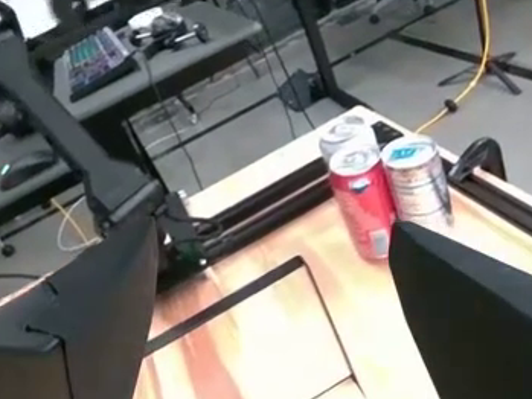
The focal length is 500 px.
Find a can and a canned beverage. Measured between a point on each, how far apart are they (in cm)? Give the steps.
Can: at (357, 175), depth ≈ 49.7 cm
Canned beverage: at (410, 159), depth ≈ 46.2 cm
Gap across the image ≈ 4.5 cm
Depth gap = 49.7 − 46.2 = 3.5 cm
Distance = √(gap across the image² + depth gap²) = √(4.5² + 3.5²) = 5.7 cm
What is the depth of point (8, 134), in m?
1.273
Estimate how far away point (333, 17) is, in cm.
367.8
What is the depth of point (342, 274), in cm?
55.7
